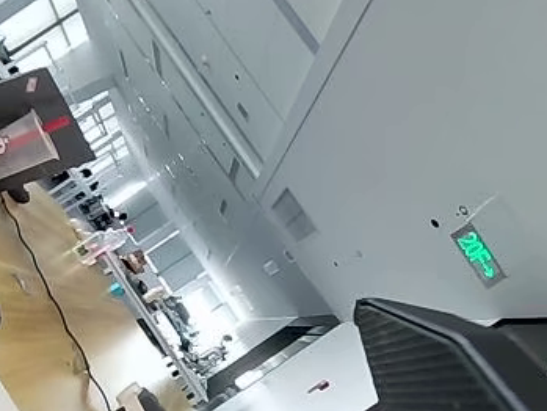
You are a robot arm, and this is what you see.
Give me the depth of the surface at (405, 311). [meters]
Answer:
About 0.089 m.
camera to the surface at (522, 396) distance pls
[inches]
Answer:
About 2.5 in.
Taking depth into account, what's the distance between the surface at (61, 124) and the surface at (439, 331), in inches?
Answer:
About 32.8 in.
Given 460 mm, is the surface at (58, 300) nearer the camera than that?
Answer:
No.
